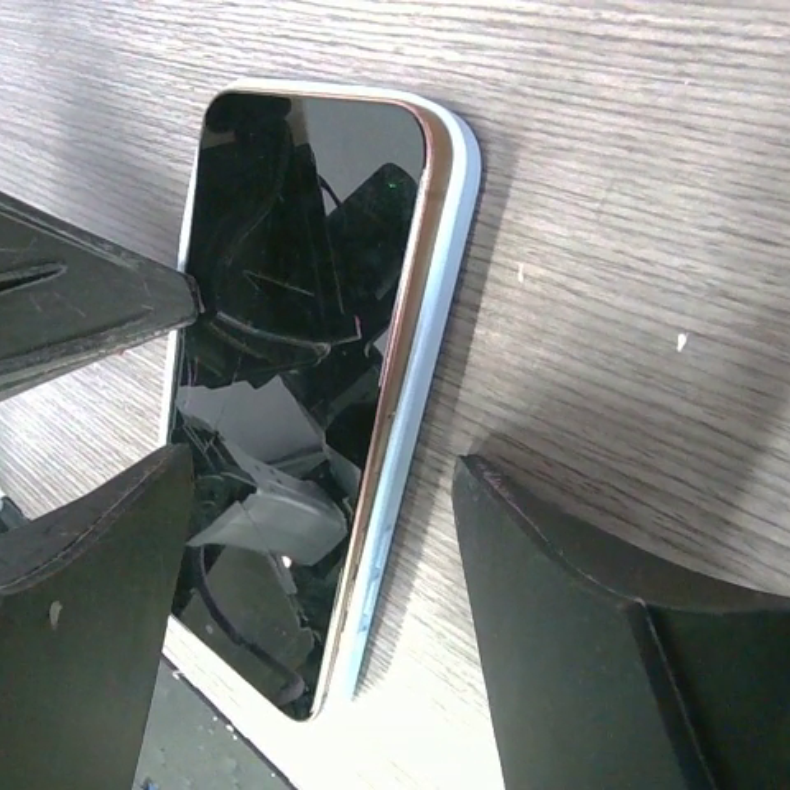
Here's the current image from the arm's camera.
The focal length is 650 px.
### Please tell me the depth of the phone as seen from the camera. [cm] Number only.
14.7

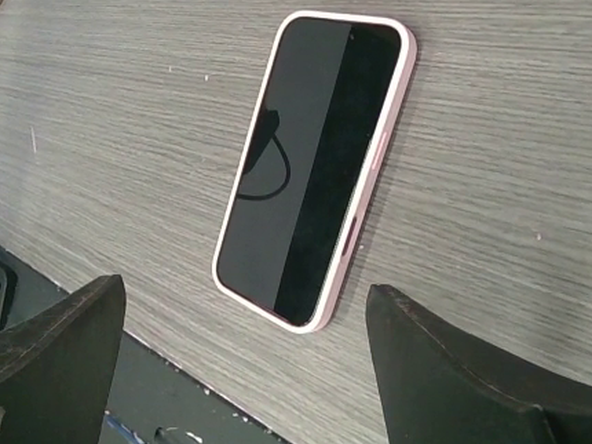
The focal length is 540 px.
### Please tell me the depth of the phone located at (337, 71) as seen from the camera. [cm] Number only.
24.9

